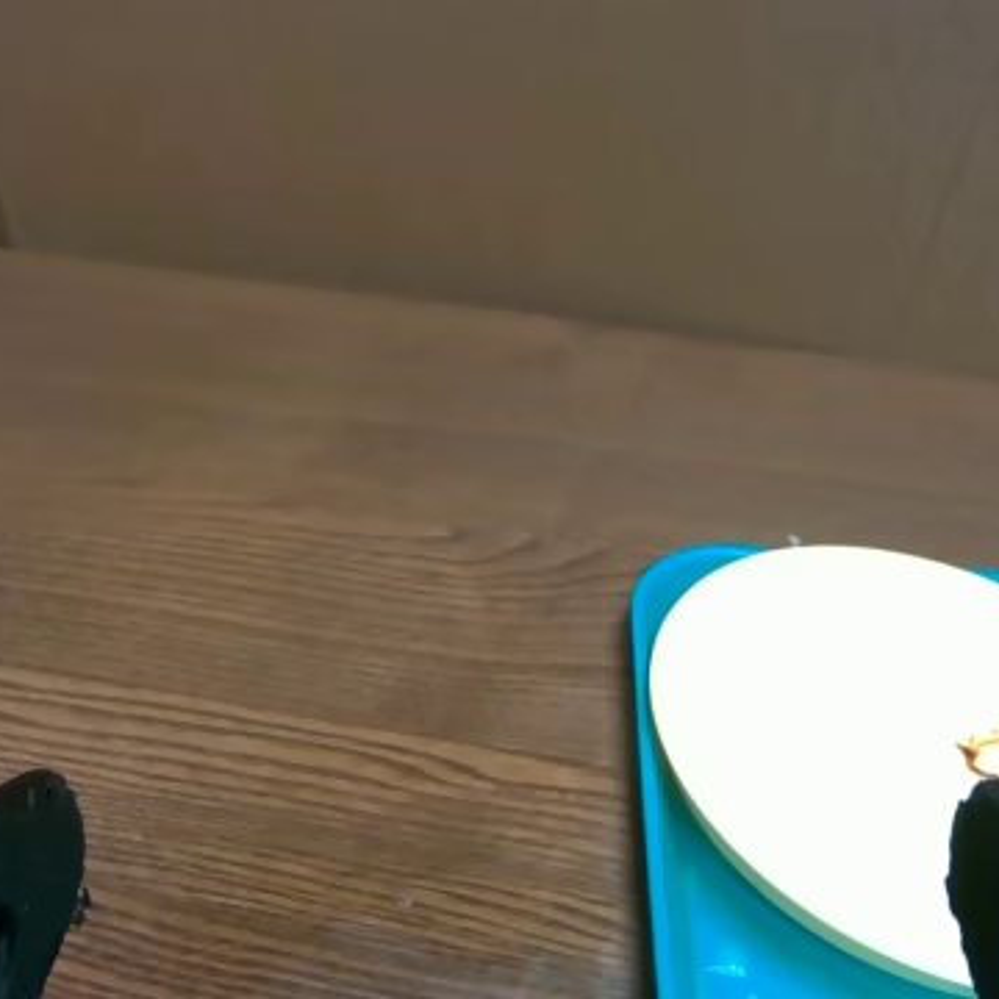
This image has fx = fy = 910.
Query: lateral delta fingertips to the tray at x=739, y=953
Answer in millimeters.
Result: 63 millimeters to the right
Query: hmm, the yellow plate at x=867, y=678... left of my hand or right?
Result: right
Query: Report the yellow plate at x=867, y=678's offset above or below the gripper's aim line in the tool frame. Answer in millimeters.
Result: 136 millimeters down
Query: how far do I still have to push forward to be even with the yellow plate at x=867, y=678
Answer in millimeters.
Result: 204 millimeters
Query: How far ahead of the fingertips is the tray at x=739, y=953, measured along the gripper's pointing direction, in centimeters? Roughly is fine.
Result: 10 centimeters
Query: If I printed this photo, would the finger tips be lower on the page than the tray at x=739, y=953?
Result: no
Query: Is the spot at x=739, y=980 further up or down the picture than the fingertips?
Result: down
